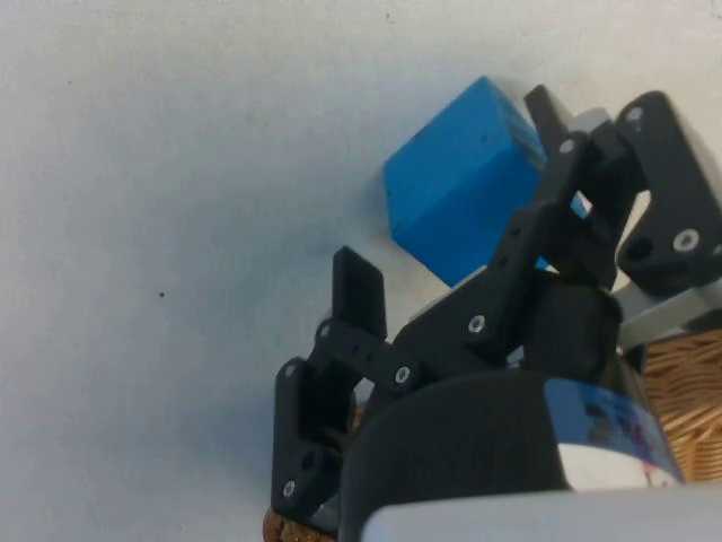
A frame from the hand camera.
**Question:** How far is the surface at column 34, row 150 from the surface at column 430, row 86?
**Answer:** approx. 15.0 centimetres

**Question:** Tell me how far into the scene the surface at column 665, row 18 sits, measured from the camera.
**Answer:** approx. 23.2 centimetres

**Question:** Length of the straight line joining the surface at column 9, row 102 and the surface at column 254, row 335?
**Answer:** approx. 13.9 centimetres

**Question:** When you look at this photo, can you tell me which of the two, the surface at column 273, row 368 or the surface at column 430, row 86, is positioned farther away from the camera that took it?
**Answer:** the surface at column 273, row 368

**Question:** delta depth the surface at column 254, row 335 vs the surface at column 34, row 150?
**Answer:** approx. 6.3 centimetres

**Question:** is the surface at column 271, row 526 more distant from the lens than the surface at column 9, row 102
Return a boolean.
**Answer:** true

